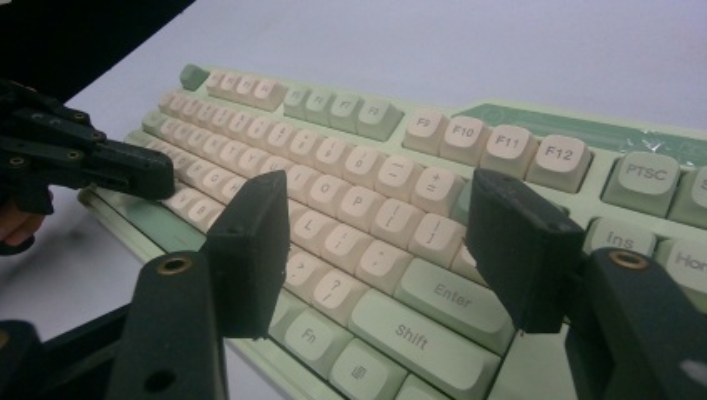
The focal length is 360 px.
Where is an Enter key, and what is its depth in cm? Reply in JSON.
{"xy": [446, 295], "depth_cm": 12.4}
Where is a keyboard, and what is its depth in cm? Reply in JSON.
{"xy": [391, 327], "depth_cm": 12.4}
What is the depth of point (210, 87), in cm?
25.7
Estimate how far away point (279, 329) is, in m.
0.14
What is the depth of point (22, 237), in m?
0.23
